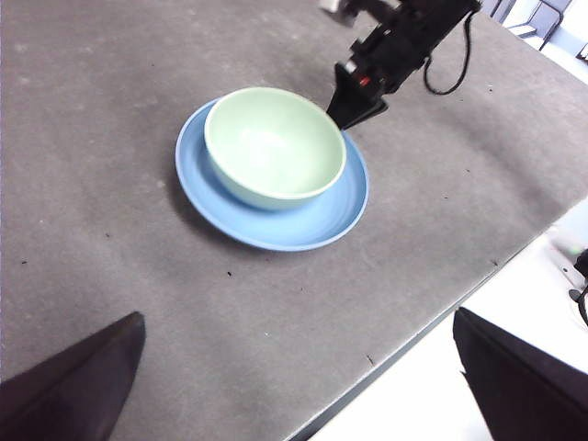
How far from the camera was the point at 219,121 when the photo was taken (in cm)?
44.1

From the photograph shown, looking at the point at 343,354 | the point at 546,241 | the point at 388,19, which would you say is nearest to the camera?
the point at 343,354

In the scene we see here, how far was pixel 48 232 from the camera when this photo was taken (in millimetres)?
397

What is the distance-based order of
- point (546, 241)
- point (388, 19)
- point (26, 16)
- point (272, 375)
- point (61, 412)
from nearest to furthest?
point (61, 412) < point (272, 375) < point (388, 19) < point (546, 241) < point (26, 16)

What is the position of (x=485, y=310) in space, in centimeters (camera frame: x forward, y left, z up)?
(45.9, -20.2, -9.9)

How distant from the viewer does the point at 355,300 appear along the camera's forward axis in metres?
0.43

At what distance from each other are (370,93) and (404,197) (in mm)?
146

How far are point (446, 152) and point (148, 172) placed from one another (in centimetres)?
42.3

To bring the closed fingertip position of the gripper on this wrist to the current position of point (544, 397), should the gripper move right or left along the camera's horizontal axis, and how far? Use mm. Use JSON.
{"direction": "right", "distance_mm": 46}

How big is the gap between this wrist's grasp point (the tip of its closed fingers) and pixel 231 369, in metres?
0.26

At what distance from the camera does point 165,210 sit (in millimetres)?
442

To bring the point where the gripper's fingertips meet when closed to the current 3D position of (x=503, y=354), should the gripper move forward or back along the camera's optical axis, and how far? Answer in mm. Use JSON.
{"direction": "back", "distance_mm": 30}

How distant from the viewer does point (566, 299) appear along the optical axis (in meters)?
0.49

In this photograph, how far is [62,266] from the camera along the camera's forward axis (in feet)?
1.25

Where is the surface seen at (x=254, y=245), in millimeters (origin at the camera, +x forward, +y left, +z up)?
(407, 46, -24)

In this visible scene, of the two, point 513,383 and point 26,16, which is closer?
point 513,383

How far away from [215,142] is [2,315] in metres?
0.24

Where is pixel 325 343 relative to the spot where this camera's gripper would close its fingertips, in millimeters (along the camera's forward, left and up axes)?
(270, -22, -86)

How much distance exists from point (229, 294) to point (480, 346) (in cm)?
31.9

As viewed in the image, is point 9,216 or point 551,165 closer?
point 9,216

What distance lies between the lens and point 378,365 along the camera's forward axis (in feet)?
1.28

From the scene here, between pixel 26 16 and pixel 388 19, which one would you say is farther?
pixel 26 16

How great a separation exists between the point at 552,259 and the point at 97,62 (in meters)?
0.65

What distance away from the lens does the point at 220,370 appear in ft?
1.16

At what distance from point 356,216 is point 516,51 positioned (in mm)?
719

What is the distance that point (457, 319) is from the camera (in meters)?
0.12

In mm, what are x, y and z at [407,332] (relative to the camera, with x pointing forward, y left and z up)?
(420, -107, -112)
